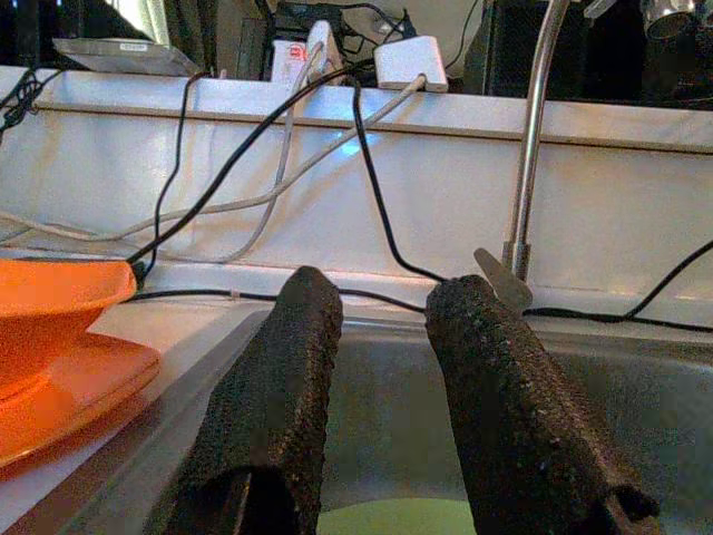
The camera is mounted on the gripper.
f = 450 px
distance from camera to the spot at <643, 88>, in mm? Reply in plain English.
Looking through the camera, the spot at <643, 88> is about 502 mm away.

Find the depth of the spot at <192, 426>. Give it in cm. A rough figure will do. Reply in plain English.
In this image, the depth of the spot at <192, 426> is roughly 23 cm.

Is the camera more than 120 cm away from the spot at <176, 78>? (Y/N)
N

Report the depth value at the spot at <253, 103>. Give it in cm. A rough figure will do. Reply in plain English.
Looking through the camera, the spot at <253, 103> is about 48 cm away.

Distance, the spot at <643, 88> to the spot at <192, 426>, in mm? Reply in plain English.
The 3D distance between the spot at <643, 88> and the spot at <192, 426> comes to 567 mm.

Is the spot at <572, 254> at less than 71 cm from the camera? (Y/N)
Y

